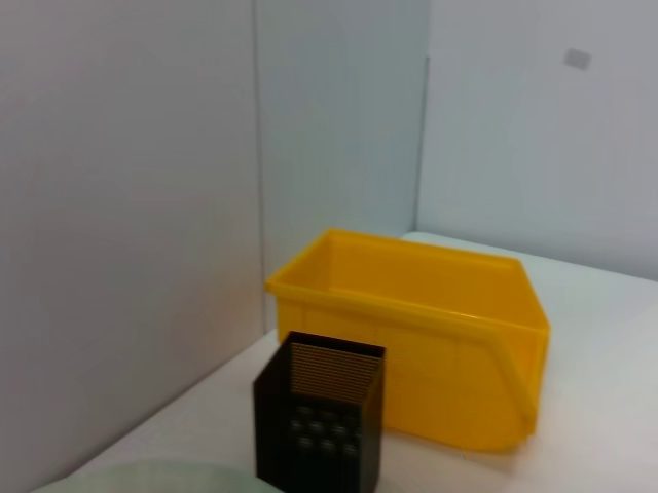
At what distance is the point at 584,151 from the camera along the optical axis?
0.853 m

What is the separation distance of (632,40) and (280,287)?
58.6cm

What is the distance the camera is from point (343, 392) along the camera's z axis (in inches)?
17.89

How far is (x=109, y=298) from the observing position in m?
0.473

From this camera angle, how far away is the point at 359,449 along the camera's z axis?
38.4 centimetres

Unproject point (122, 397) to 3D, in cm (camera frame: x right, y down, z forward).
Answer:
(-16.0, 12.0, 50.8)

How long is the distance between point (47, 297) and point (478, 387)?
313 mm

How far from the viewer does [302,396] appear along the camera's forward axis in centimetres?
38.4

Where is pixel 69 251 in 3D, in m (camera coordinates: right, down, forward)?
(-0.174, 0.001, 0.435)

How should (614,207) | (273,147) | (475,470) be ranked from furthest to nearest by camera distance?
(614,207)
(273,147)
(475,470)

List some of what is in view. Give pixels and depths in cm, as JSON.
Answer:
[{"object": "trash can", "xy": [411, 339], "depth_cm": 47.6}, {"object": "pen holder", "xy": [324, 430], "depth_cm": 38.8}]

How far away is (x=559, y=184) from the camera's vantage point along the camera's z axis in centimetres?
88.0

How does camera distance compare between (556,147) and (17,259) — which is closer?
(17,259)

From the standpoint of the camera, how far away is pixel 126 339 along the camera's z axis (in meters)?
0.497

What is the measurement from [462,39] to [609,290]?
1.277 ft

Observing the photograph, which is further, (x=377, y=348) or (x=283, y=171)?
(x=283, y=171)

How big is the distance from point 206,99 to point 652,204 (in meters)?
0.621

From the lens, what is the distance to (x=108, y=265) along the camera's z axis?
0.466 metres
